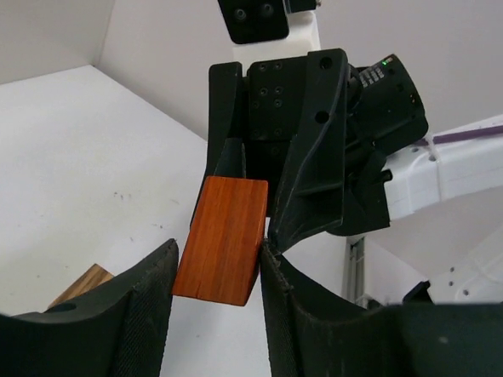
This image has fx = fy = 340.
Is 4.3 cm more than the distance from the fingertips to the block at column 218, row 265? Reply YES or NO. YES
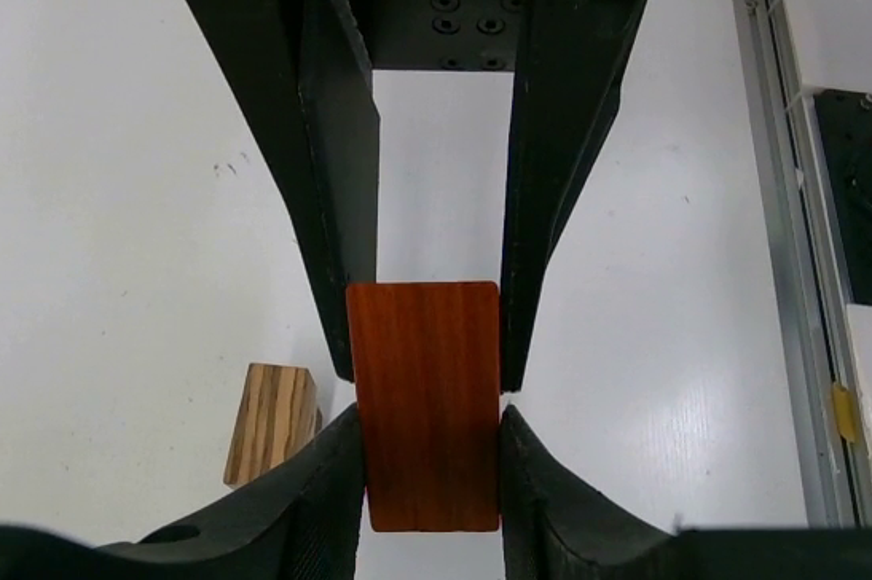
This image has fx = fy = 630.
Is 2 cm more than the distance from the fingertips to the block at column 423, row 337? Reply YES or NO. NO
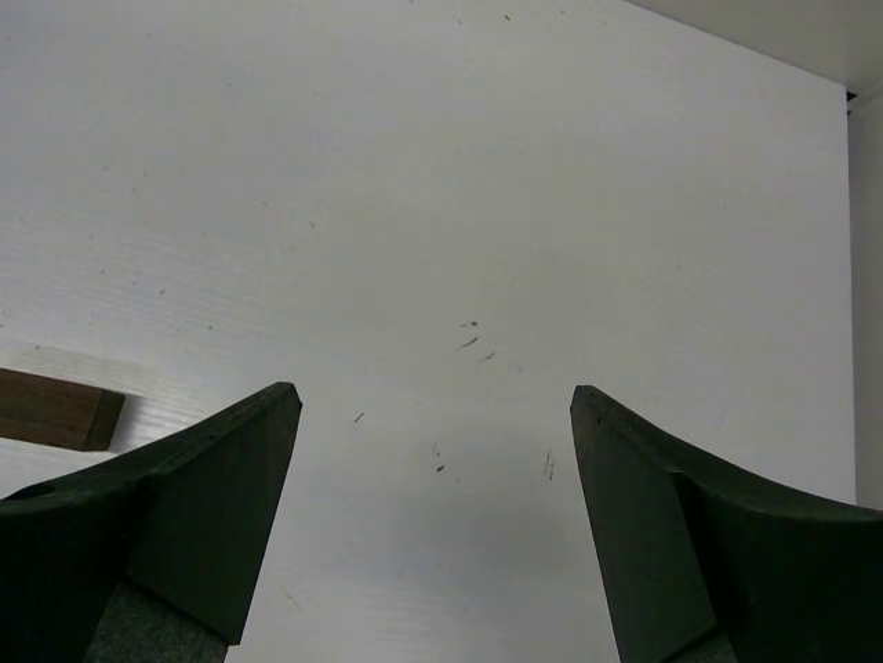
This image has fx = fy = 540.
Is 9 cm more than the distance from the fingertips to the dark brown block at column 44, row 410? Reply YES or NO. NO
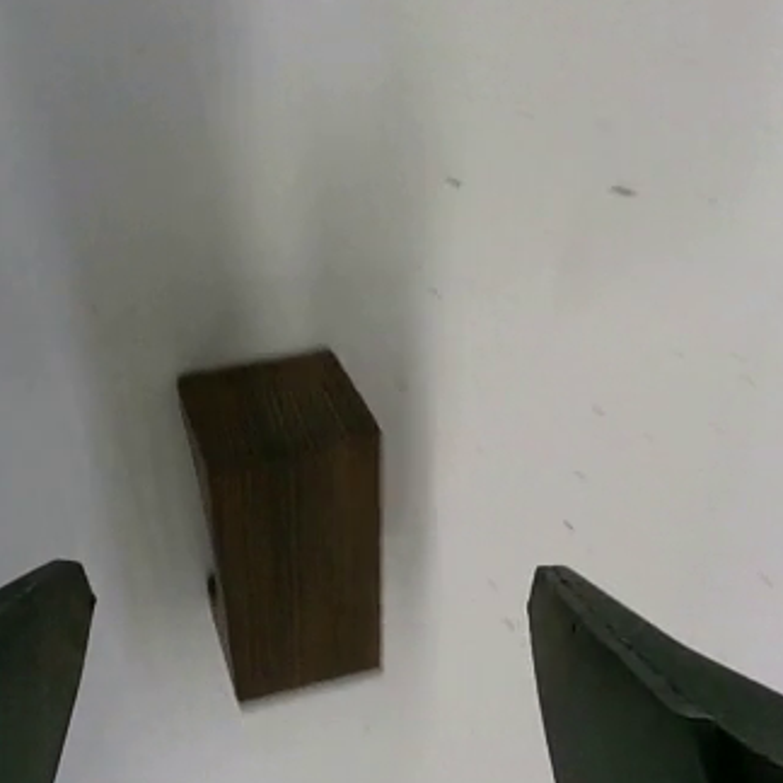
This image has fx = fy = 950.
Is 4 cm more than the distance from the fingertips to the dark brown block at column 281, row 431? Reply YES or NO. YES
